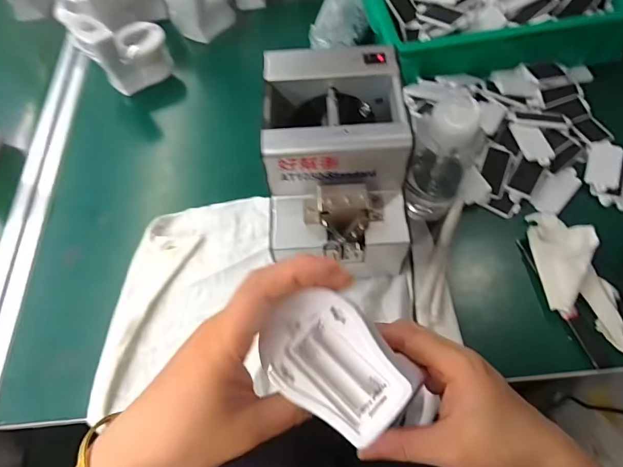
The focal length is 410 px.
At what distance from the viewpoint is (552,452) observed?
24.9cm

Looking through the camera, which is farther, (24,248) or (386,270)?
(24,248)

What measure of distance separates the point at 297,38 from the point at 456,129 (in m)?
0.453

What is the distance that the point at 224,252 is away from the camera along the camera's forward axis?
44.3 centimetres

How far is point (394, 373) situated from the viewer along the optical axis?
222 millimetres

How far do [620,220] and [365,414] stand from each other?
1.294 ft

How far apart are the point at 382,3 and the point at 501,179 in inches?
10.68

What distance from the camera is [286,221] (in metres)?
0.372

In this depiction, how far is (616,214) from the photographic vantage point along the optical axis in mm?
444

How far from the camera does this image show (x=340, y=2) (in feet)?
1.806

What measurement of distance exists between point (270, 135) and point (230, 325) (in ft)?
0.590

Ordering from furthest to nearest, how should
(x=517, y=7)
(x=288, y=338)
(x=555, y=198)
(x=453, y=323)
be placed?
(x=517, y=7)
(x=555, y=198)
(x=453, y=323)
(x=288, y=338)

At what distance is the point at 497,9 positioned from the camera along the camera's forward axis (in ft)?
1.638

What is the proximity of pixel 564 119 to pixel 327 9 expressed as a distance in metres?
0.336

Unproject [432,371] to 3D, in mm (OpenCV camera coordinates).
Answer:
(79, 90, 263)

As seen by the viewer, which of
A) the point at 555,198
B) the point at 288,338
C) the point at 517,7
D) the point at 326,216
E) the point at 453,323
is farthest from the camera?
the point at 517,7

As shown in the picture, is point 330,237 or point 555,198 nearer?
point 330,237

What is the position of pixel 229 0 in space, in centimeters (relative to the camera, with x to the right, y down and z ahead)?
(-12.4, -35.5, 62.2)

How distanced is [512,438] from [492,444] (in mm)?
14

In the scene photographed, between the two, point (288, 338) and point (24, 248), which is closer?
point (288, 338)

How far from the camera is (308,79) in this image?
378 millimetres

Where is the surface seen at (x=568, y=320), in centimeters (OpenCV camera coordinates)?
(24.5, 8.3, 38.3)

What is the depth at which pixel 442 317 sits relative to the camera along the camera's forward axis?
15.47 inches
